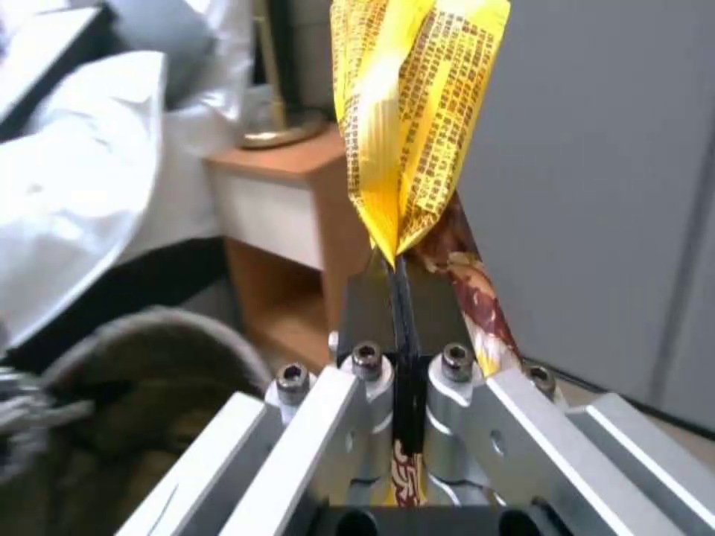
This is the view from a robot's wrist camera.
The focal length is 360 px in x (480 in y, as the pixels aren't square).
nearer of the surface at (208, 240) and the surface at (566, 196)	surface at (566, 196)
nearer of the surface at (216, 277) and the surface at (64, 87)	surface at (64, 87)
camera-to-surface at (673, 280) distance (cm)	64.6
viewer distance to the surface at (67, 33) (cm)	71.3
distance camera to the surface at (680, 246) (cm)	62.1
